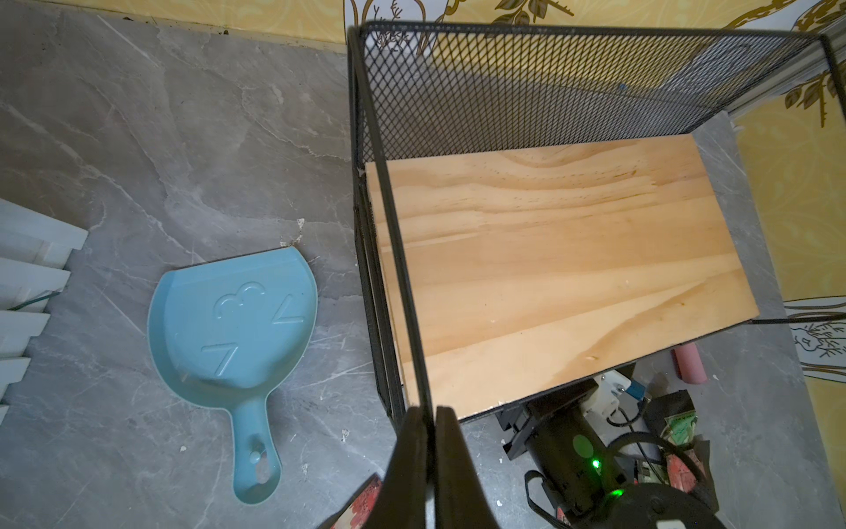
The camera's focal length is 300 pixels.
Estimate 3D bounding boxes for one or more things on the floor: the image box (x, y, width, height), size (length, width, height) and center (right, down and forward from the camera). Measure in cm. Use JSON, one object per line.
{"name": "blue plastic dustpan", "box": [148, 247, 169, 257], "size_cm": [19.9, 14.3, 3.0], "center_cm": [-16.6, 8.9, 27.5]}

